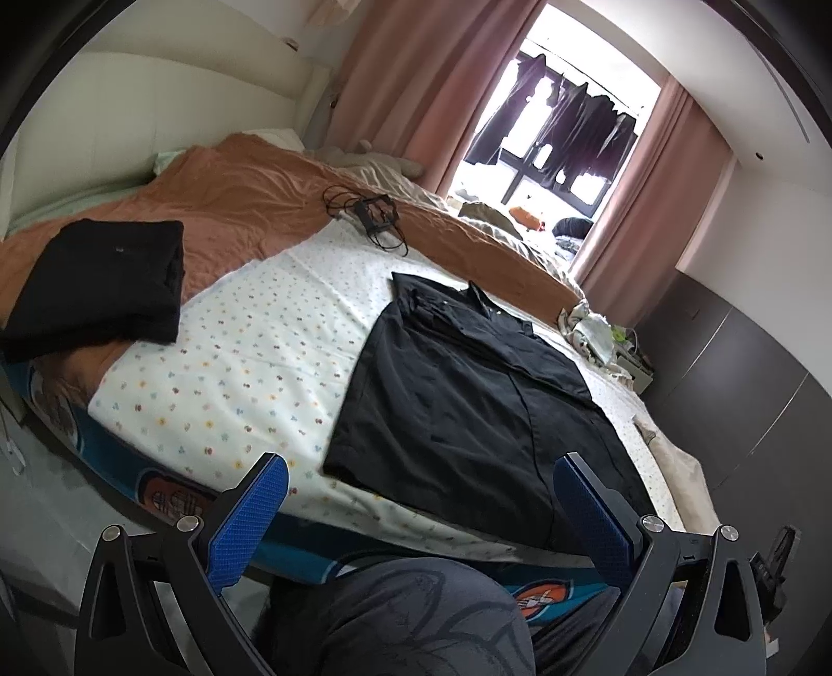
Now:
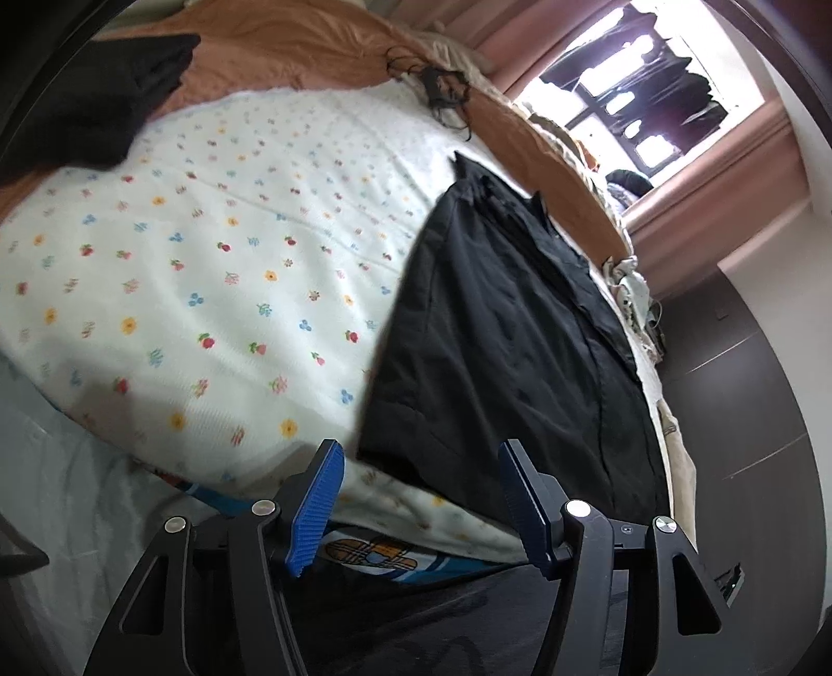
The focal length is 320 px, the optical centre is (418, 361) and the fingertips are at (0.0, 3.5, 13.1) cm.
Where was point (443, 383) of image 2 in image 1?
[369, 436]
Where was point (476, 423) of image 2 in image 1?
[395, 454]
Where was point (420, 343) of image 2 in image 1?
[353, 417]
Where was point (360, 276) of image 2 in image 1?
[321, 390]
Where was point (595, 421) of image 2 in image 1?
[527, 448]
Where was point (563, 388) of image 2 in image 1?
[484, 429]
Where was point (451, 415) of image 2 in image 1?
[375, 450]
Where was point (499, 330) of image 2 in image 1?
[418, 404]
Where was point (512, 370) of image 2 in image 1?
[429, 425]
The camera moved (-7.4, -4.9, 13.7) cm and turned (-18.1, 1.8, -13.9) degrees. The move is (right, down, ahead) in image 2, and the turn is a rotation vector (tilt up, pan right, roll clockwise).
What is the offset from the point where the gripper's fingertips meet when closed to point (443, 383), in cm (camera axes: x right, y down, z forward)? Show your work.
Match in image 1: (369, 436)
Lens distortion: small
Corrected for the turn = (369, 436) rotated by (18.1, -1.8, 13.9) degrees = (355, 320)
Shift in x = 355 - 443 = -88 px
Pixels from centre = 355 - 418 = -63 px
Depth = (focal length * move right - pixels from centre * move ahead) / shift = (320 * (-7.4) - (-63) * 13.7) / (-88) = (-2368 - (-863.1)) / (-88) = -1504.9 / (-88) = 17.1 cm
Right of the camera = (x - centre x) * depth / focal length = (443 - 418) * 17.1 / 320 = 1.3 cm
Down from the camera = (y - centre y) * depth / focal length = (383 - 361) * 17.1 / 320 = 1.2 cm
From the fingertips = (right, down, depth) - fingertips = (1.3, 1.2, 17.1) - (0.0, 3.5, 13.1) = (1.3, -2.3, 4.0) cm
Between the fingers? no
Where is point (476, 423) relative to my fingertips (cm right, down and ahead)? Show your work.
Match in image 1: (395, 454)
Lens distortion: small
Corrected for the turn = (395, 454) rotated by (18.1, -1.8, 13.9) degrees = (377, 342)
Shift in x = 377 - 476 = -99 px
Pixels from centre = 377 - 418 = -41 px
Depth = (focal length * move right - pixels from centre * move ahead) / shift = (320 * (-7.4) - (-41) * 13.7) / (-99) = (-2368 - (-561.7)) / (-99) = -1806.3 / (-99) = 18.2 cm
Right of the camera = (x - centre x) * depth / focal length = (476 - 418) * 18.2 / 320 = 3.3 cm
Down from the camera = (y - centre y) * depth / focal length = (423 - 361) * 18.2 / 320 = 3.5 cm
From the fingertips = (right, down, depth) - fingertips = (3.3, 3.5, 18.2) - (0.0, 3.5, 13.1) = (3.3, 0.0, 5.1) cm
Between the fingers? no
